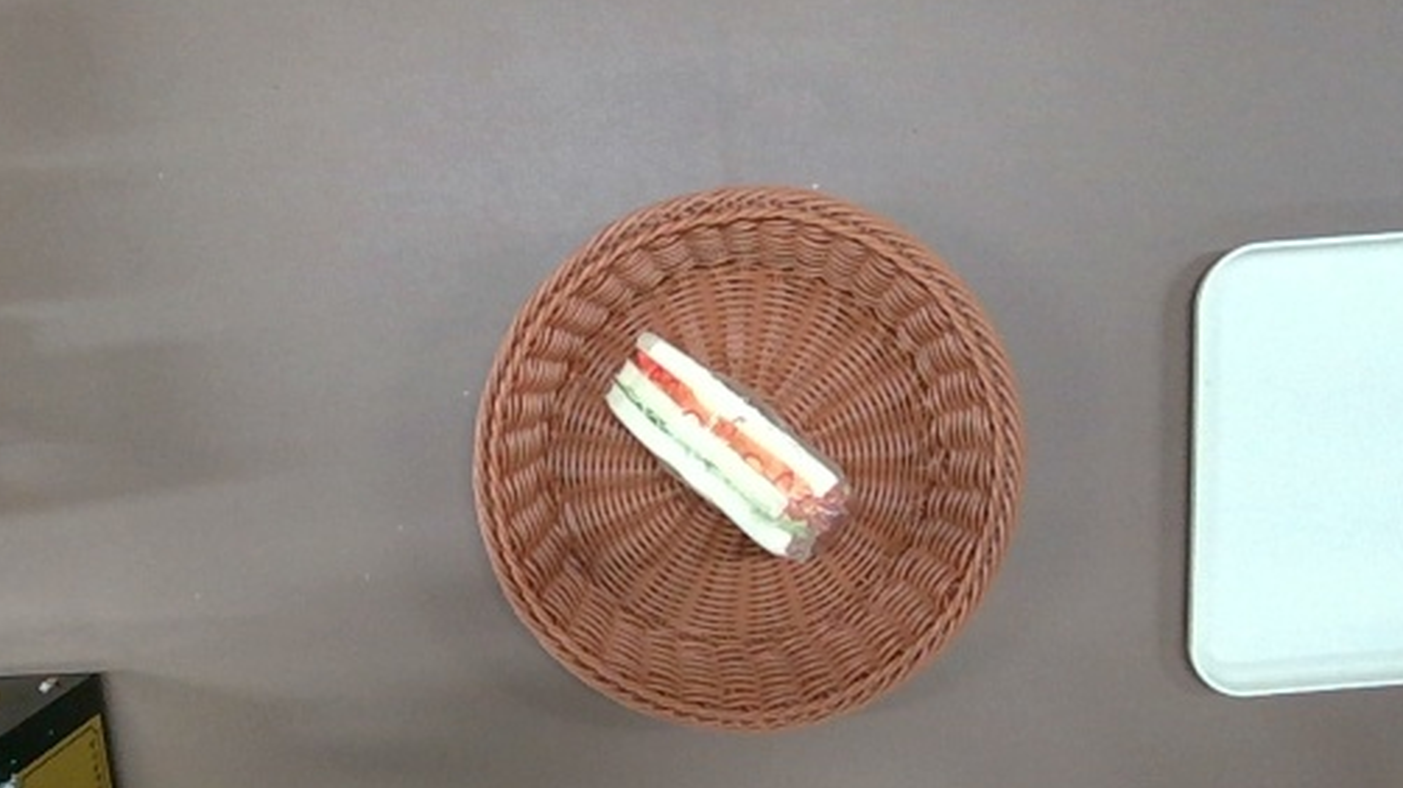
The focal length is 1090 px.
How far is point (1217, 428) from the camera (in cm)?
62.4
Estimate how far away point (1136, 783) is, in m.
0.666
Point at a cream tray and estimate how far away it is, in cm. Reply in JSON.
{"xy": [1354, 462], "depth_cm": 62.6}
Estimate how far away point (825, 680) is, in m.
0.614
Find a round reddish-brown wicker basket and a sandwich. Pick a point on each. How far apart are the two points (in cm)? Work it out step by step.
Round reddish-brown wicker basket: at (571, 588), depth ~ 62.0 cm
Sandwich: at (725, 448), depth ~ 53.3 cm
Difference in the image plane ~ 10.9 cm
Depth difference = 62.0 - 53.3 = 8.7 cm
Distance = sqrt(difference in the image plane**2 + depth difference**2) = sqrt(10.9**2 + 8.7**2) = 13.9 cm
